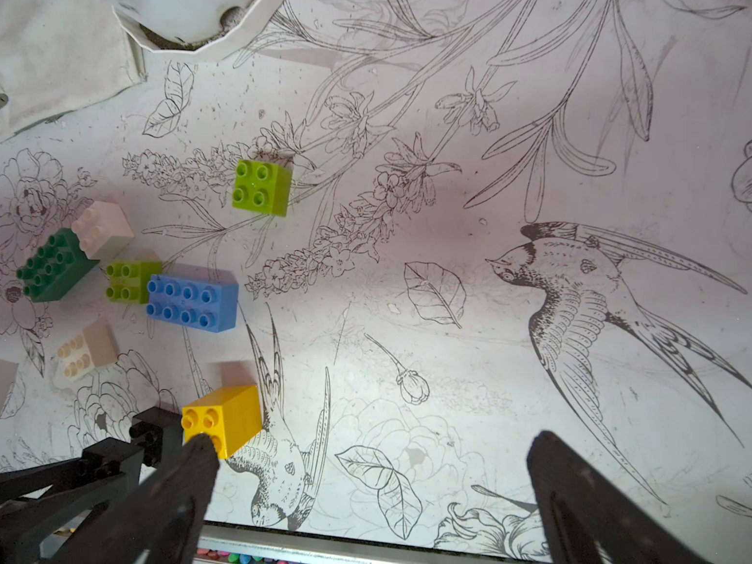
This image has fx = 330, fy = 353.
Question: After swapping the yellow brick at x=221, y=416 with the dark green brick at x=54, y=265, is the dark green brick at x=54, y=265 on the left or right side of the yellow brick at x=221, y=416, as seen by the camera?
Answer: right

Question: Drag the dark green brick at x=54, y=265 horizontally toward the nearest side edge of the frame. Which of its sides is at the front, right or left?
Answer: left

